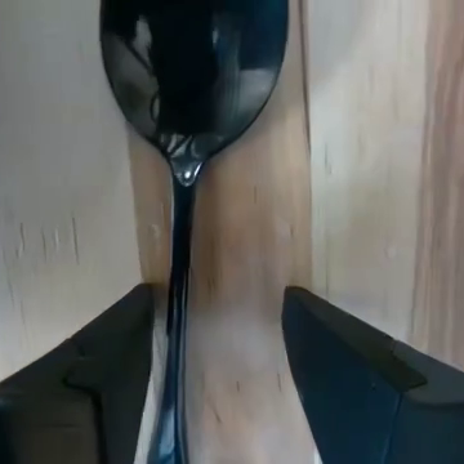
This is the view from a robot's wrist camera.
What's the left-right, up-down, front-back correction to get the jaws on the spoon (inches)? Leave out the unit. Use signs: + is left and down and forward. Answer: (+0.4, -2.4, -0.6)
